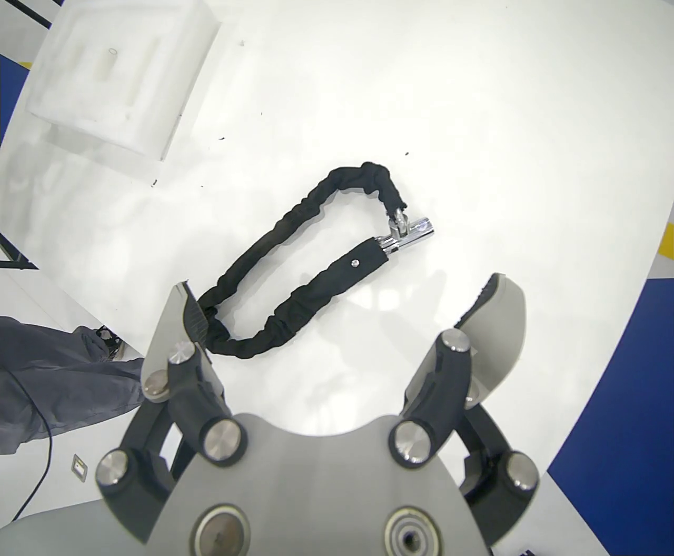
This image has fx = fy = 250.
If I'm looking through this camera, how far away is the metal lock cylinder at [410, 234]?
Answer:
9.1 inches.
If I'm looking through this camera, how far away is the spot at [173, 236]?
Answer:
12.5 inches.
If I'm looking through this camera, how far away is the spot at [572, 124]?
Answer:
8.3 inches.
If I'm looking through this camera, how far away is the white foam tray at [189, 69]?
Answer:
12.1 inches.
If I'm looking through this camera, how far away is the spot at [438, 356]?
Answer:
3.0 inches.
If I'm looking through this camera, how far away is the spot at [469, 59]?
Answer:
9.3 inches.
